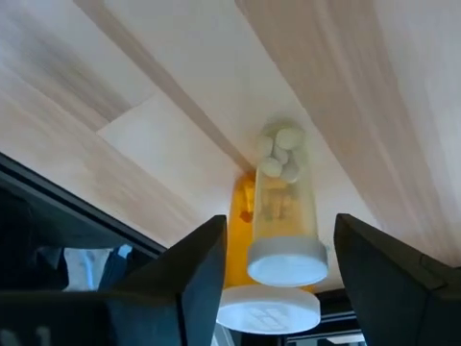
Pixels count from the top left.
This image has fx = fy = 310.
[request] which closer to fingertip, the orange bottle near x=264, y=303 or the pale bottle near x=280, y=208
[reply] the pale bottle
